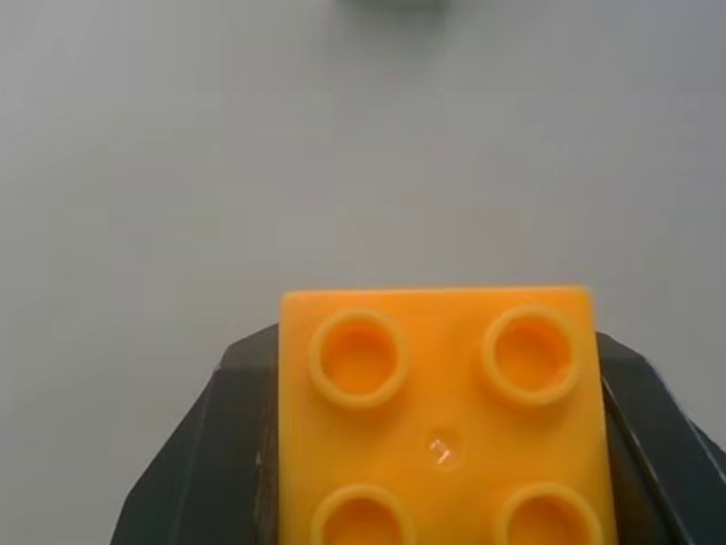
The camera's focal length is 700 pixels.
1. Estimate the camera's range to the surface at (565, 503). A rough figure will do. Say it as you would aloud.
seven centimetres
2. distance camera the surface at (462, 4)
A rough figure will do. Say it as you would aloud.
seventeen centimetres
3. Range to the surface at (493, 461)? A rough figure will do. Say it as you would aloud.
seven centimetres
